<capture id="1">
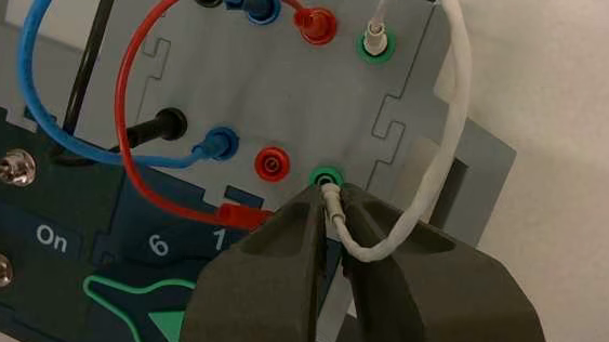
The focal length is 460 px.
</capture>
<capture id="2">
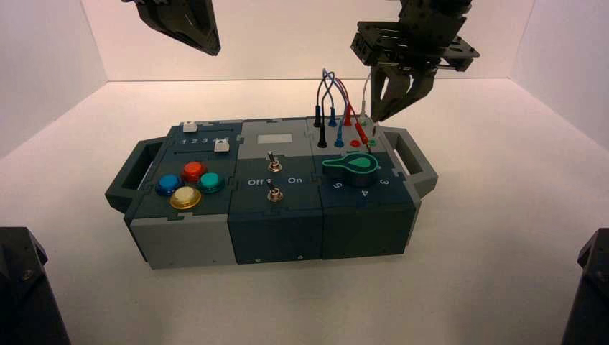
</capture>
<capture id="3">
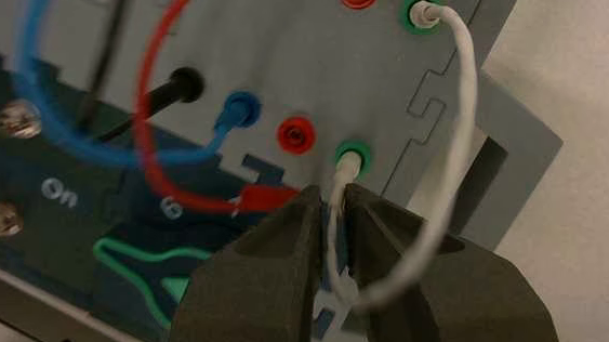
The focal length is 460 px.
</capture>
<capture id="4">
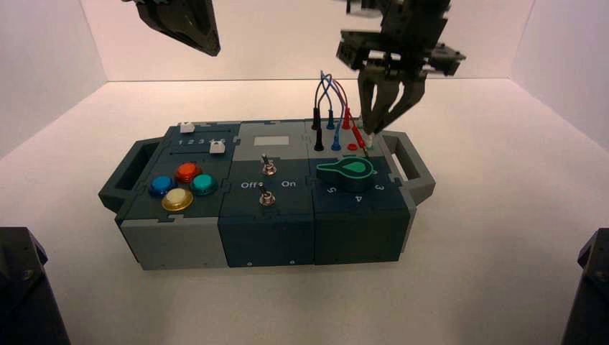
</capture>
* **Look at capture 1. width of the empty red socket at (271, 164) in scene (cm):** 1.4
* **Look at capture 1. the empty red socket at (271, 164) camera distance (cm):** 18.3
